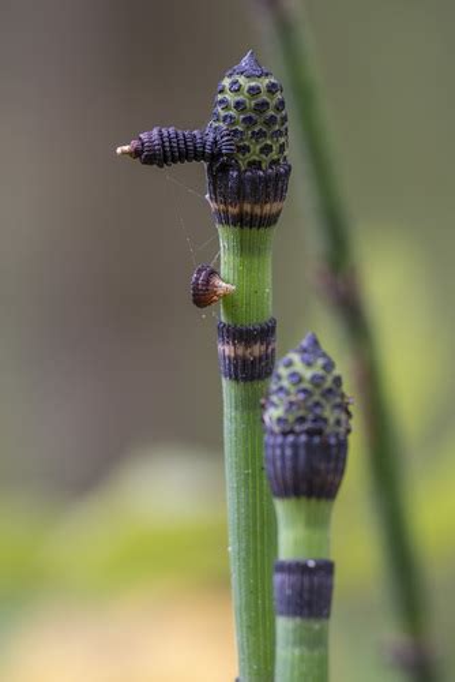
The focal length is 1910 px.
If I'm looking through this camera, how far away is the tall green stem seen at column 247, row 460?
Depth: 19.0 cm.
